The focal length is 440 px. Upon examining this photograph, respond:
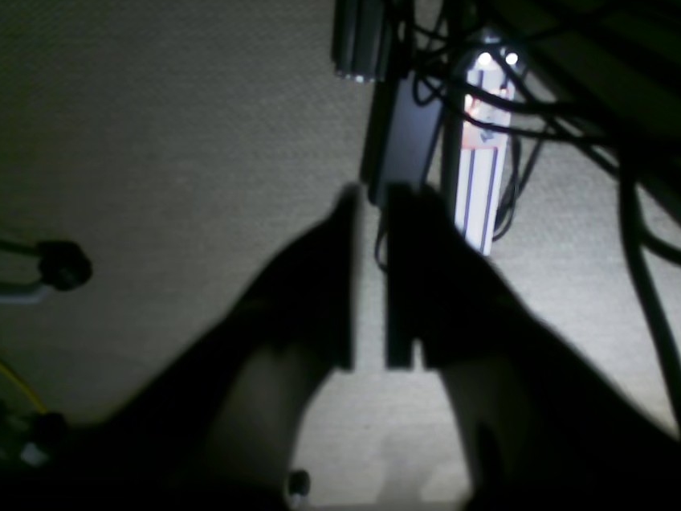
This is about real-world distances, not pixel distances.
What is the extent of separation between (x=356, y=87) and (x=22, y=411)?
1134 mm

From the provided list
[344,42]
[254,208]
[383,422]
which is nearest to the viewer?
[344,42]

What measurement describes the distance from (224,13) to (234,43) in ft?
0.119

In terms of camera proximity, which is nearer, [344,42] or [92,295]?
[344,42]

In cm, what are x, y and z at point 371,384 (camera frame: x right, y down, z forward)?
(6.8, 27.6, 93.4)

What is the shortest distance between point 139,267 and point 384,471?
798mm

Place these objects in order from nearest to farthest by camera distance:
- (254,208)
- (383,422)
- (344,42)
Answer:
(344,42)
(254,208)
(383,422)

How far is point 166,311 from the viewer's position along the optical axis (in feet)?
2.970

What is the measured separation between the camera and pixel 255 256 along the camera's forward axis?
80.8cm

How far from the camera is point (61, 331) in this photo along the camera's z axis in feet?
3.161

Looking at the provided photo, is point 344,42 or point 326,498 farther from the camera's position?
point 326,498

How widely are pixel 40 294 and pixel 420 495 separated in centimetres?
105.1

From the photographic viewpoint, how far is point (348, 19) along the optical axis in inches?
20.56

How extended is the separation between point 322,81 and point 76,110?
0.360 meters

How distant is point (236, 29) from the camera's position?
57.8 cm

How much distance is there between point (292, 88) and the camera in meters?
0.618

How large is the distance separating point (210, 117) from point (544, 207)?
1.812 feet

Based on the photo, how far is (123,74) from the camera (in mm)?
630

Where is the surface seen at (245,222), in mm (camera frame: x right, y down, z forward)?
(-158, -57, 763)

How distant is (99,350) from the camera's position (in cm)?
99.4

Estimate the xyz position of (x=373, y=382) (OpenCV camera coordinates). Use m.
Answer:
(0.071, 0.271, 0.930)

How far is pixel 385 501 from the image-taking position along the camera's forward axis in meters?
1.259
